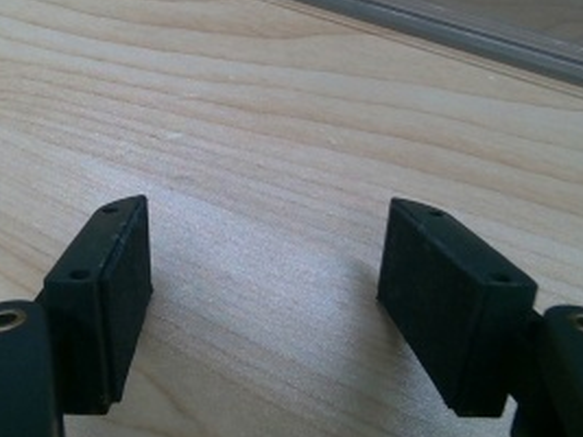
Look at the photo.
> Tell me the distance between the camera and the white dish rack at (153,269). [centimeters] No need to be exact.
The camera can't see the white dish rack from here.
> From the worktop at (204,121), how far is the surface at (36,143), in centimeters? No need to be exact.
~5 cm
